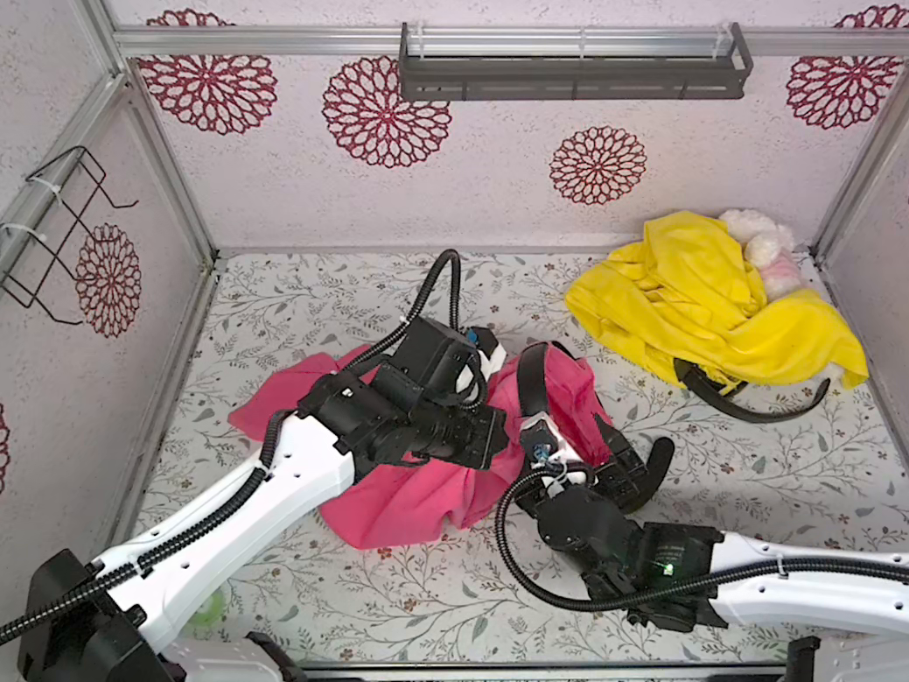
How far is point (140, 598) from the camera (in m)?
0.412
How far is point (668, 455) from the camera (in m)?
0.944
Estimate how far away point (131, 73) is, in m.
0.965
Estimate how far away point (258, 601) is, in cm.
83.7
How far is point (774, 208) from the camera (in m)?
1.215
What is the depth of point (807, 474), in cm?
95.0
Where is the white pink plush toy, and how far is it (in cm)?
(766, 244), 102.6 cm
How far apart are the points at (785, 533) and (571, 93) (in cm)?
67.2
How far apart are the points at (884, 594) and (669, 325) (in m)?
0.585
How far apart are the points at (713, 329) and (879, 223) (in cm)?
40.1
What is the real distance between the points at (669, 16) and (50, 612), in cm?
97.1
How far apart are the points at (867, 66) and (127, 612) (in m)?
1.150
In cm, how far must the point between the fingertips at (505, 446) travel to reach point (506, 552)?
15.4
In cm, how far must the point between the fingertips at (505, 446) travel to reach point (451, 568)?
22.0
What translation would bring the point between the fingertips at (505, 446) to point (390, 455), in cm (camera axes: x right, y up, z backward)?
-10.4, 3.4, 20.4
